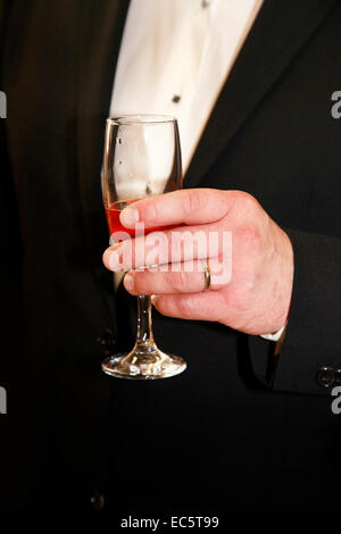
Which one's nearer, the glass stem or the surface at (44, 56)? Return JSON.
Answer: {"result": "glass stem"}
Which one's nearer, the champagne flute or the surface at (38, 240)? Return JSON.
Answer: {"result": "champagne flute"}
what's the real distance the glass rim at (140, 119) to the glass base at (143, 365)
In inches, please. Return JSON.
Answer: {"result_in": 7.3}
Does the surface at (83, 163) or the glass rim sit farther from the camera? Return JSON.
Answer: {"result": "surface at (83, 163)"}
What's the 3D distance the champagne flute at (125, 185) to the glass stem at (144, 325) in inches? Return JSON.
Answer: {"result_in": 4.9}
Work out how far the surface at (91, 85) is from the camera's viewpoint. In inches, please. Return JSON.
Answer: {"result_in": 33.3}
Quick sanity check: the glass base more than 10 inches out from the camera? Return JSON.
Answer: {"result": true}
